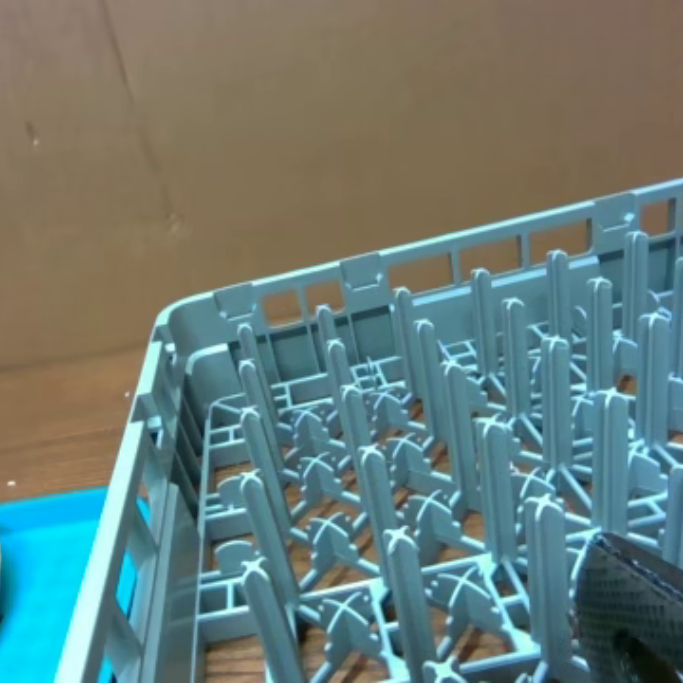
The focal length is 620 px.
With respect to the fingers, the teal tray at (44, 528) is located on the left.
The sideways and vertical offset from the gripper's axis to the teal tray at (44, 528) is 6.3 inches left and 8.5 inches down.
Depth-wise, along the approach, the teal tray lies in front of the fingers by 9.8 inches.
